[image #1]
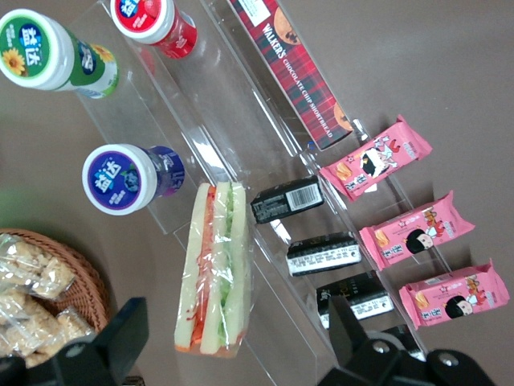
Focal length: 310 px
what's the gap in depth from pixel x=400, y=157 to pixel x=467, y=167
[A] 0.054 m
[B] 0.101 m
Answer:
[A]
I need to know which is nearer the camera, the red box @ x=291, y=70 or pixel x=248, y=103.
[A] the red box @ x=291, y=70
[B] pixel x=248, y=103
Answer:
[A]
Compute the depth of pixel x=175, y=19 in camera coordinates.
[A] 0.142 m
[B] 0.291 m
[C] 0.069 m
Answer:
[B]
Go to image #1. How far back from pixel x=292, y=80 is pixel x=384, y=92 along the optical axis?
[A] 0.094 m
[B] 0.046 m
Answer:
[A]
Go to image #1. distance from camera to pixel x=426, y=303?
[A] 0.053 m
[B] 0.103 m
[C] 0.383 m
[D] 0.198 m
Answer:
[C]
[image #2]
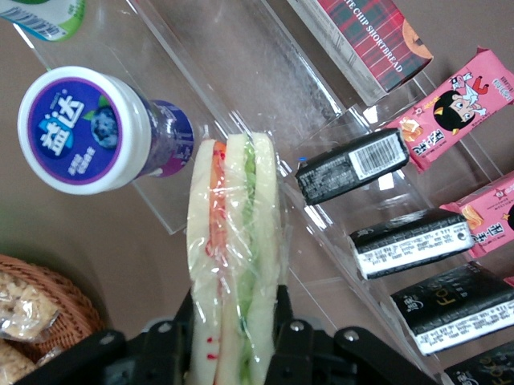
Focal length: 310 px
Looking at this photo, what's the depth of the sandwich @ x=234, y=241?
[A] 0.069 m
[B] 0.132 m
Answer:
[B]
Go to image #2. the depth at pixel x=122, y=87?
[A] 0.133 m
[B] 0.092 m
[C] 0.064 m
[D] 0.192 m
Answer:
[A]
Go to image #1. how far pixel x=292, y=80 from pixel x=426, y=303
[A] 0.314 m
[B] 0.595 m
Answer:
[A]
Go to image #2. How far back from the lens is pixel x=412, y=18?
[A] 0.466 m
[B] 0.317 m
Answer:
[B]
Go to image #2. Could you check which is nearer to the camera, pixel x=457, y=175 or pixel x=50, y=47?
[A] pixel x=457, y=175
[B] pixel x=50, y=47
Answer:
[B]
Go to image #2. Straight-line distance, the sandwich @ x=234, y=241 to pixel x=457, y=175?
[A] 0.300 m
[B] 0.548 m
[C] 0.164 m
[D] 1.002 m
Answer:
[A]
